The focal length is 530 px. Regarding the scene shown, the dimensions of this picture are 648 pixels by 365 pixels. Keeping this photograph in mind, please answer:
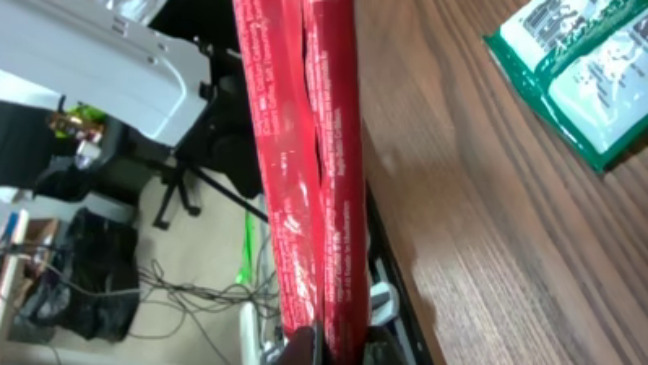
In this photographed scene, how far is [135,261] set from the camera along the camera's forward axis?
322.1 cm

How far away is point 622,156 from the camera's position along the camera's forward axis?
11.66 inches

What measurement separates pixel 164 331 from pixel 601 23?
267.7cm

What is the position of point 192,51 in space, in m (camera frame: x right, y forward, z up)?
(-0.092, 0.370, 0.093)

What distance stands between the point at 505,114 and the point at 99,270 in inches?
121.60

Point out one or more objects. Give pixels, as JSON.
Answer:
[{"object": "red packet", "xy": [301, 112]}]

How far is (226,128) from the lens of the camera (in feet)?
1.193

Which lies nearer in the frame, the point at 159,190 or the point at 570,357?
the point at 570,357

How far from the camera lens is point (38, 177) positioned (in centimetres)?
270.8

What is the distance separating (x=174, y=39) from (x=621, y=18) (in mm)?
290

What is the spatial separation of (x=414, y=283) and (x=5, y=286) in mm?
1451

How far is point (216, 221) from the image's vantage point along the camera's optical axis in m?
2.624

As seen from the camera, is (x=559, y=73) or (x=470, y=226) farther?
(x=470, y=226)

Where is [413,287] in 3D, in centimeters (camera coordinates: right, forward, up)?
(6.6, 38.7, -7.7)

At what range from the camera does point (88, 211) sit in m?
3.172

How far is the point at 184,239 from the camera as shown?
2835 mm

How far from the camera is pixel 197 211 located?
9.233ft
